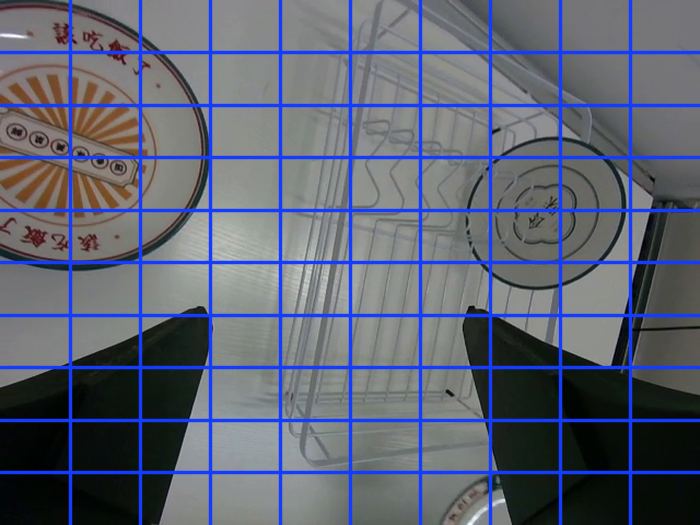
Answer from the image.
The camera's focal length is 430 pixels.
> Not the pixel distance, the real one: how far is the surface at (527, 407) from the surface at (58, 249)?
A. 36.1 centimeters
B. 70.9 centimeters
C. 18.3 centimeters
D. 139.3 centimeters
A
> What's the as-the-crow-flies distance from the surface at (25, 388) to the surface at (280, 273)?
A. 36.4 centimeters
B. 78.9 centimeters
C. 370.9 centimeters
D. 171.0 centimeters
A
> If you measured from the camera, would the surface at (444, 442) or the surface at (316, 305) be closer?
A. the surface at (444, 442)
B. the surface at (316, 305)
B
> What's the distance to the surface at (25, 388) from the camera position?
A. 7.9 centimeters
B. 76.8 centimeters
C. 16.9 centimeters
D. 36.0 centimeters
A
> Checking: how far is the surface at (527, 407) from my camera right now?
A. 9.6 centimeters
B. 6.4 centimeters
A
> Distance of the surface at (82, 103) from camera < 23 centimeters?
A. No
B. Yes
A
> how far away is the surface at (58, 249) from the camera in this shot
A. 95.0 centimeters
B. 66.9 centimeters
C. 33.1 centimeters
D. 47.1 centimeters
C
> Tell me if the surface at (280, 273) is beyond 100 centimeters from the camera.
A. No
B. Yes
A
